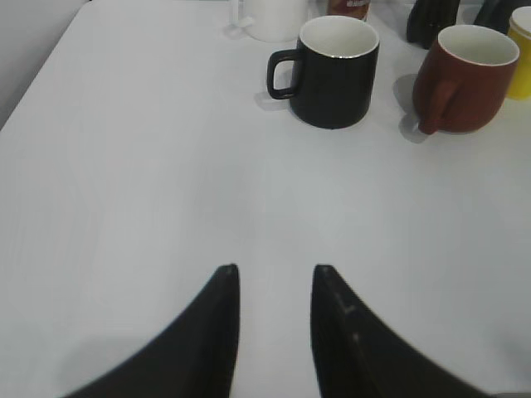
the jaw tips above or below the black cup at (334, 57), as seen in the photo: below
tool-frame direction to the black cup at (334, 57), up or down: up
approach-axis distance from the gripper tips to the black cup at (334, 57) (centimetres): 29.4
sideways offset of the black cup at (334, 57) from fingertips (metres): right 0.059
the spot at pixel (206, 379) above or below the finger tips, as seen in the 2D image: below
